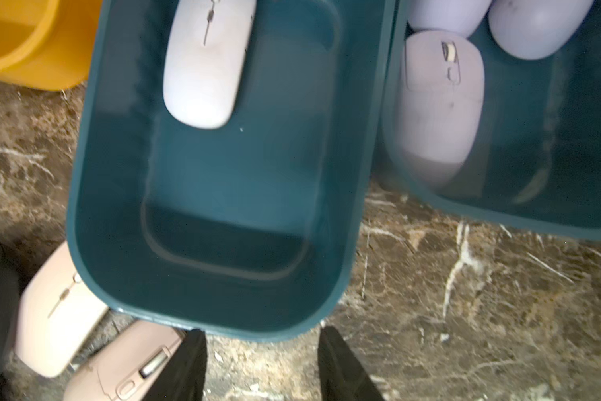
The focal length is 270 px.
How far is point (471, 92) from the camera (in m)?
0.174
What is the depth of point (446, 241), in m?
0.211
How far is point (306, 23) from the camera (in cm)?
21.0
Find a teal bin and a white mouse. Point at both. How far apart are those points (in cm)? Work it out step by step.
Teal bin: at (214, 222), depth ≈ 21.4 cm
White mouse: at (211, 27), depth ≈ 18.9 cm
Offset across the image ≈ 13.0 cm
Depth offset = 21.4 - 18.9 = 2.5 cm
Total distance = √(offset across the image² + depth offset²) = √(13.0² + 2.5²) = 13.2 cm
